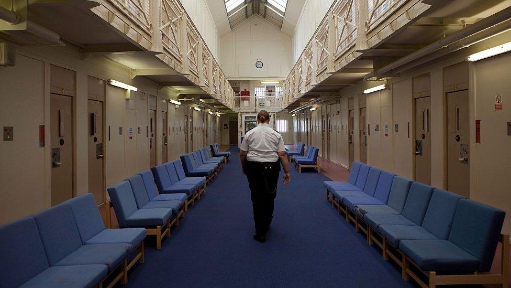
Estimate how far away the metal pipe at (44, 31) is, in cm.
295.1
